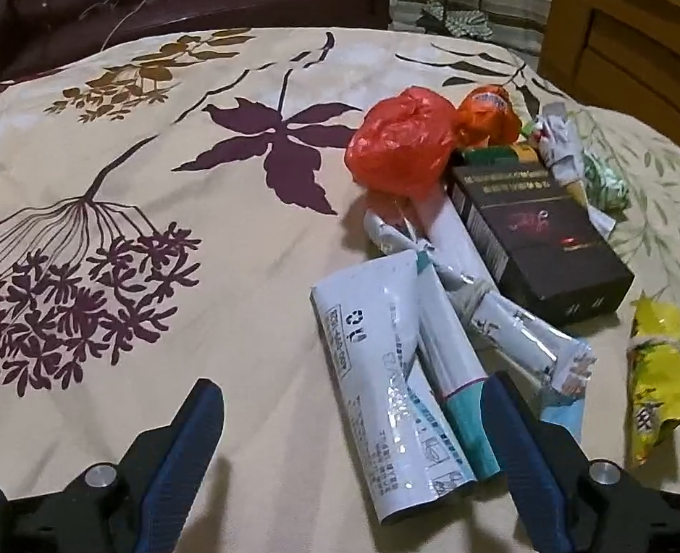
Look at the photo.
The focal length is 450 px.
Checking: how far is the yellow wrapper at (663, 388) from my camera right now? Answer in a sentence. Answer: Relative to the camera, the yellow wrapper at (663, 388) sits at a depth of 12.7cm.
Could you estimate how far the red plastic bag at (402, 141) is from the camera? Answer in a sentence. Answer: The red plastic bag at (402, 141) lies at roughly 18.4cm from the camera.
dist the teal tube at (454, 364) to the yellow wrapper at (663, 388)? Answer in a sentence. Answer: Between the teal tube at (454, 364) and the yellow wrapper at (663, 388), the distance is 8.3cm.
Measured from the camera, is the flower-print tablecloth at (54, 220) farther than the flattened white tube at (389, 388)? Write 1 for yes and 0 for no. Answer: 1
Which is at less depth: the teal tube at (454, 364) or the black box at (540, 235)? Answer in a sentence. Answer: Comparing how far the teal tube at (454, 364) and the black box at (540, 235) are from the camera, the nearer is the teal tube.
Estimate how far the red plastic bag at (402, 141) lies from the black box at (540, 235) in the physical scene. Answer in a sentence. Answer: The direct distance between the black box at (540, 235) and the red plastic bag at (402, 141) works out to 7.2cm.
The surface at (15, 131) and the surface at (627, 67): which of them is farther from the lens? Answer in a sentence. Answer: Comparing the surface at (627, 67) and the surface at (15, 131), the more distant object is the surface at (627, 67).
